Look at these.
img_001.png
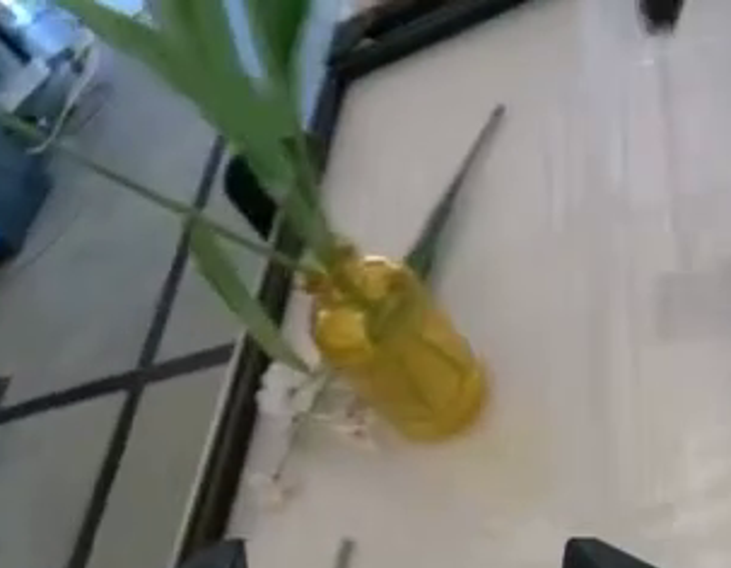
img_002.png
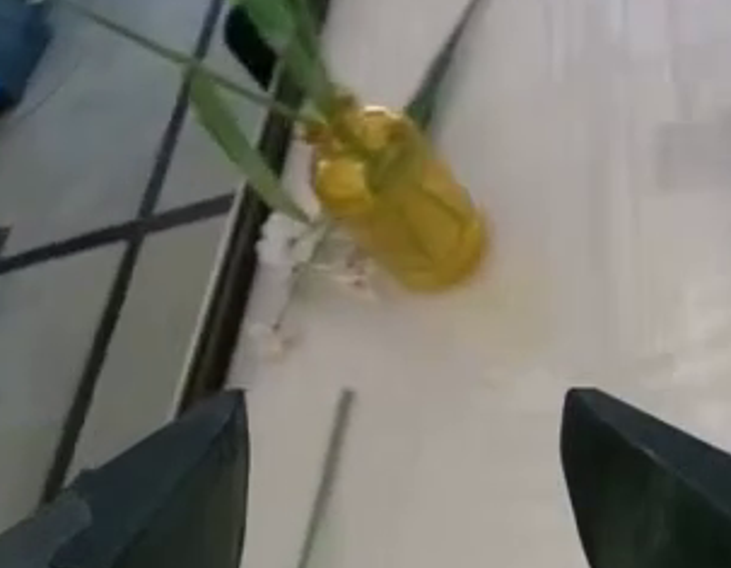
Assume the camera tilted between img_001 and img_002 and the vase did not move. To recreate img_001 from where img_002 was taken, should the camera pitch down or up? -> up
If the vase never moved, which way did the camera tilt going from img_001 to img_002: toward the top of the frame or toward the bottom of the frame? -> toward the bottom of the frame
